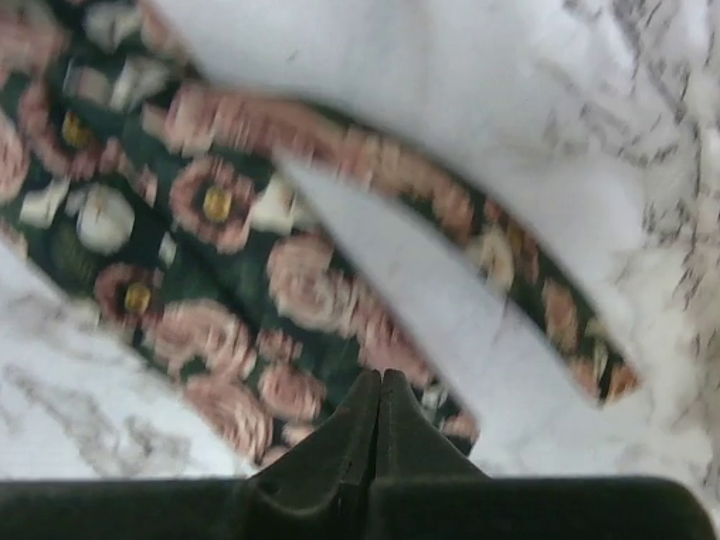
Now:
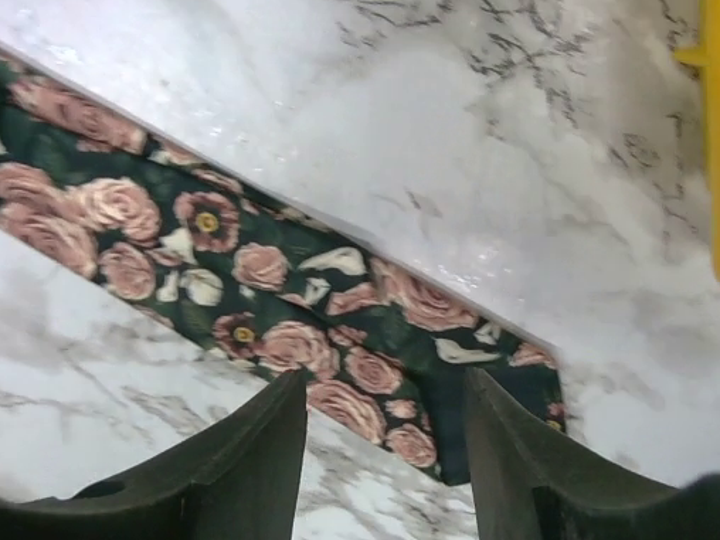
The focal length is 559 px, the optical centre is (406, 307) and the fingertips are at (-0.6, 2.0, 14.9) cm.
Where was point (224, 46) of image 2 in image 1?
[406, 58]
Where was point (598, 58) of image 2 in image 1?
out of view
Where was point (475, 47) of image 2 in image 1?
[659, 206]
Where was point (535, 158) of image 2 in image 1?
[636, 317]
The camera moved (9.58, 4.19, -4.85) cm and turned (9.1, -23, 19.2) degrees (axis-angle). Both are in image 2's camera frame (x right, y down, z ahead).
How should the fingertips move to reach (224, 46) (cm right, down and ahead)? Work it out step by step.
Same point in image 1: (406, 58)
Lens distortion: small
Corrected for the turn = (406, 58) rotated by (-9.1, 23, -19.2) degrees = (561, 123)
Shift in x = 561 - 224 = 337 px
Pixels from centre = 561 - 406 = 155 px
Depth = (focal length * move right - pixels from centre * move ahead) / shift = (559 * 9.58 - 155 * (-4.85)) / 337 = (5355.22 - (-751.75)) / 337 = 6106.97 / 337 = 18.1 cm
Right of the camera ~ -6.0 cm
Down from the camera ~ -8.6 cm
Offset = (right, down, depth) - fingertips = (-6.0, -8.6, 18.1) - (-0.6, 2.0, 14.9) = (-5.4, -10.6, 3.2) cm
Is that point where the fingertips would close? no
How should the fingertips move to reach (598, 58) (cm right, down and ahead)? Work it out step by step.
Same point in image 1: out of view, so can't triangulate
Depth ~ 16.8 cm
Right of the camera ~ 5.9 cm
Down from the camera ~ -7.6 cm
Offset = (right, down, depth) - fingertips = (5.9, -7.6, 16.8) - (-0.6, 2.0, 14.9) = (6.5, -9.6, 1.9) cm
Is that point where the fingertips would close? no
